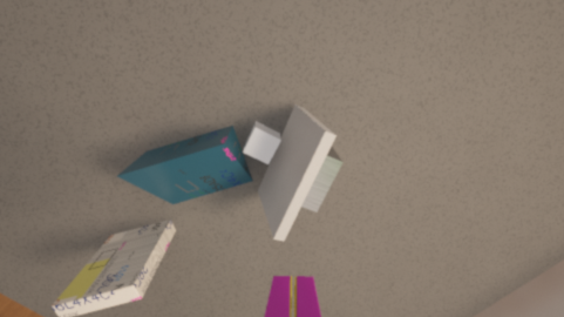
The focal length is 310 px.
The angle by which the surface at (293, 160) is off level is 79 degrees.
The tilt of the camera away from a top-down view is 19 degrees.
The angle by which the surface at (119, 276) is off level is 90 degrees.
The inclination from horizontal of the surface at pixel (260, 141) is 0 degrees.
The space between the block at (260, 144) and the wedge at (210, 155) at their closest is 5 mm.
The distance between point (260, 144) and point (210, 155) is 58 mm.
